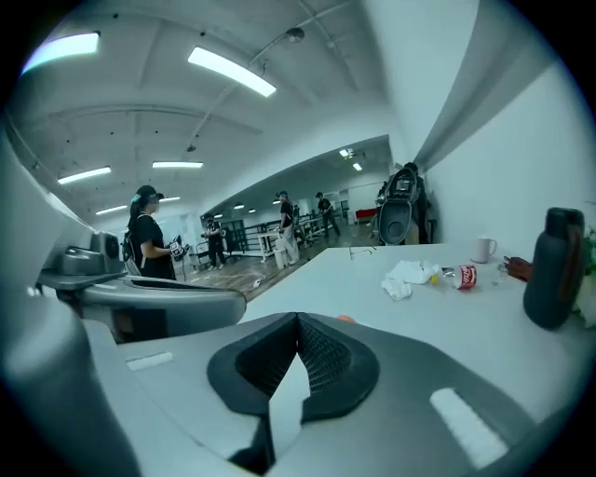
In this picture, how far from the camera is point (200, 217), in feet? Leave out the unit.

14.1

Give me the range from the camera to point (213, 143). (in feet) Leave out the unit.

8.5

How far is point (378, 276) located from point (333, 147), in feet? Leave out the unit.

7.4

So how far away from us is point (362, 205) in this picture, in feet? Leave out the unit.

12.5

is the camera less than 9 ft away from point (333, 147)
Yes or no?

Yes.

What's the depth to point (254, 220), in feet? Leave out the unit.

14.2

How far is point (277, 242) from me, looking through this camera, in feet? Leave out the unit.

8.8

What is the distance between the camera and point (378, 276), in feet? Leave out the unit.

1.4

